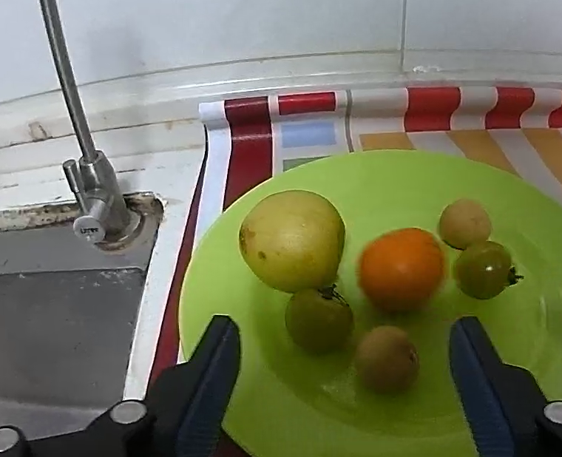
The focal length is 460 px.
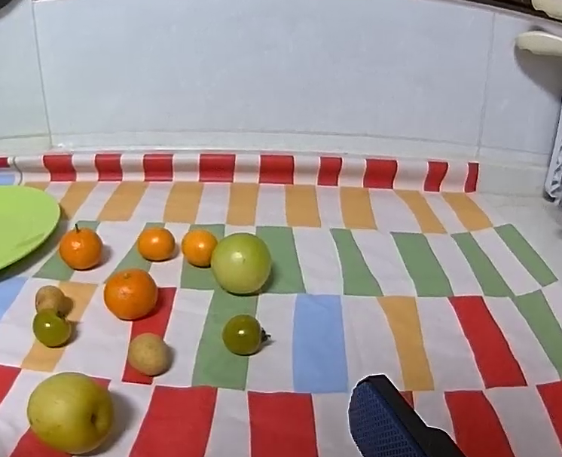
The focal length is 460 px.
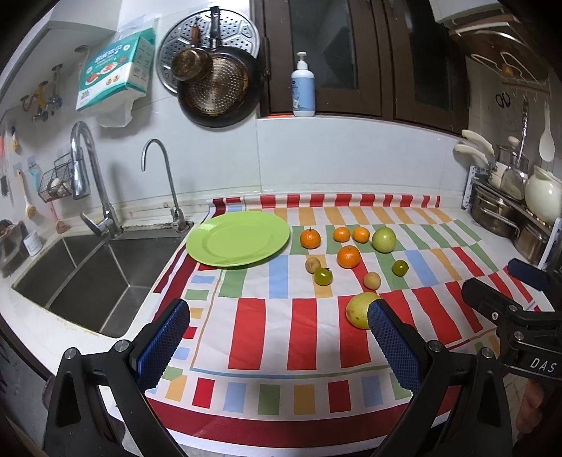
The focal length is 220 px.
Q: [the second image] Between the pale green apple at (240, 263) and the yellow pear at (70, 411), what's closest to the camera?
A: yellow pear
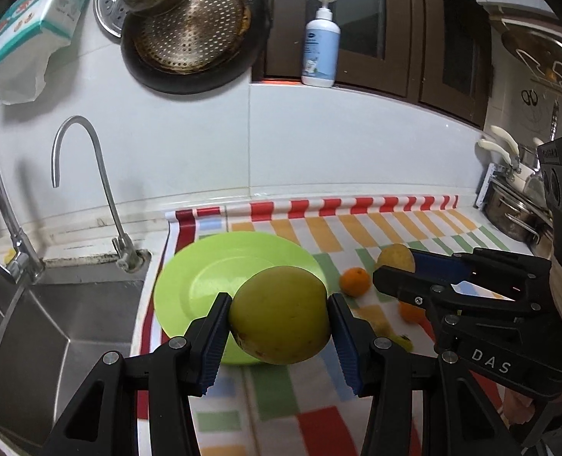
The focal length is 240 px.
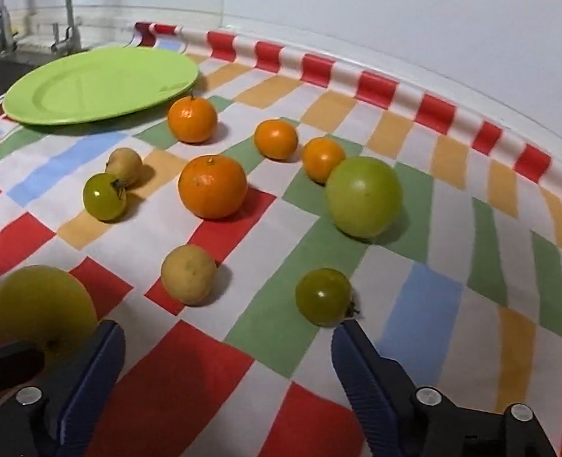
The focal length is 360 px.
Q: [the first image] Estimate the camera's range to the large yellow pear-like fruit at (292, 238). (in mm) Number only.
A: 202
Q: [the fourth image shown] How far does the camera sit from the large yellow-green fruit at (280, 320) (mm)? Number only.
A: 90
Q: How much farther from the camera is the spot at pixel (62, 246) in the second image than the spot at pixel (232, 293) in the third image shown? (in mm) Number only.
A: 63
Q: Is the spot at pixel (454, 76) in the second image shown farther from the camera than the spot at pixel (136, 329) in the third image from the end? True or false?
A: true
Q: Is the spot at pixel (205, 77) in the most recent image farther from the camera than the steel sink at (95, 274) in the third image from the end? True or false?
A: false
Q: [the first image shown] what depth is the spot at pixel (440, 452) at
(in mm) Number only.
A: 149
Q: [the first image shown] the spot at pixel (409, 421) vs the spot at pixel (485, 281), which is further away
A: spot at pixel (485, 281)
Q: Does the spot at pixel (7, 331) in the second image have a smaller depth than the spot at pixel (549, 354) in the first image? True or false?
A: false
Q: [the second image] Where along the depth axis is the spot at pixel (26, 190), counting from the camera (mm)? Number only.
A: 499
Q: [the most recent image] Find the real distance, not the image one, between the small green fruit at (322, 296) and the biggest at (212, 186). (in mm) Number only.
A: 88
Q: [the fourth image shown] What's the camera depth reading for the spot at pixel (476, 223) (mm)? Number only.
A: 473
